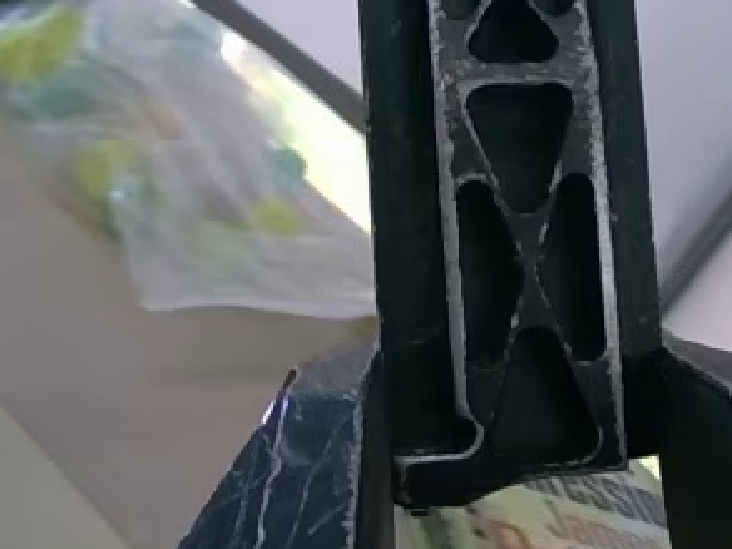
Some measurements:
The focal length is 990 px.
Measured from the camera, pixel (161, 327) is 0.482 m away.
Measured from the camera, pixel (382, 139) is 0.096 m away.
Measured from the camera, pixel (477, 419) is 0.090 m away.
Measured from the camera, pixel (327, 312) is 0.505 m away.
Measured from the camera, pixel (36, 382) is 0.403 m away.
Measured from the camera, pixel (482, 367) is 0.091 m away.
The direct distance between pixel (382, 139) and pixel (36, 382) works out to 0.338 m.
